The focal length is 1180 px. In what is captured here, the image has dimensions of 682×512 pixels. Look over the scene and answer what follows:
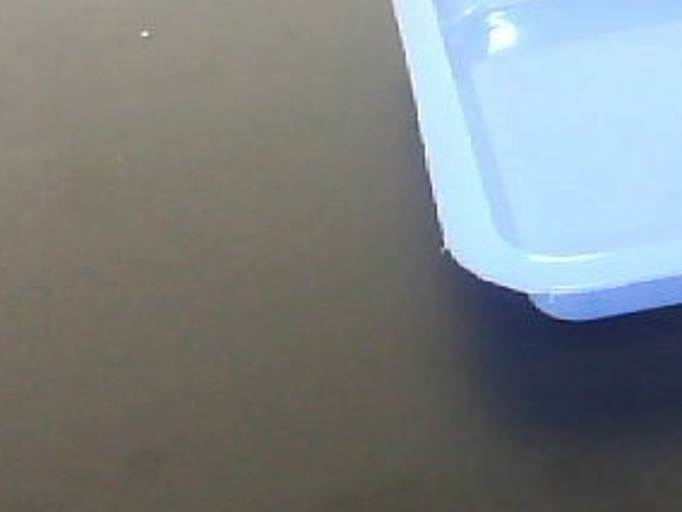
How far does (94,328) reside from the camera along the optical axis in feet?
1.215

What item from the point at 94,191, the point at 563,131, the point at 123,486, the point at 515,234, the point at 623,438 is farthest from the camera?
the point at 94,191

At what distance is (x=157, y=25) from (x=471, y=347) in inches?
11.61

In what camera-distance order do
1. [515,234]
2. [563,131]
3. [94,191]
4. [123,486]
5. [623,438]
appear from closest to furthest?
[623,438]
[123,486]
[515,234]
[563,131]
[94,191]

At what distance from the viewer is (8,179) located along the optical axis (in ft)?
1.519

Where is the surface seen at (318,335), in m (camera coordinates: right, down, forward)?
(-0.007, 0.023, 0.346)

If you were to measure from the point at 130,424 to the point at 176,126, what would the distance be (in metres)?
0.173

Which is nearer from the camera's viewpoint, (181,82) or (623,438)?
(623,438)

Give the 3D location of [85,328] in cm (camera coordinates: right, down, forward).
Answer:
(-8.0, 2.3, 37.1)

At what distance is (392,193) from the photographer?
1.308ft

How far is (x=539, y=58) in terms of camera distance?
453 millimetres

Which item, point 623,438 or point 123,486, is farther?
point 123,486

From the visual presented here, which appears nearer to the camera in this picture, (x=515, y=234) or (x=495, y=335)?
(x=495, y=335)

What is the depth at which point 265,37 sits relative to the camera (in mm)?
525

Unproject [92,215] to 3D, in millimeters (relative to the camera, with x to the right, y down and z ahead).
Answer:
(-89, -14, 427)

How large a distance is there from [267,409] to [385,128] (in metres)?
0.147

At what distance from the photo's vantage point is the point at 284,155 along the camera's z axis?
43.6 cm

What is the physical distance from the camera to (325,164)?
0.425m

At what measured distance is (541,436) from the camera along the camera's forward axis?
294 millimetres

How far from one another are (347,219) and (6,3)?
310 mm

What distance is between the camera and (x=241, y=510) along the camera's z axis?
294 mm

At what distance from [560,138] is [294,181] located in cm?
9.4

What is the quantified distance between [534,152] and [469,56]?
0.080 metres
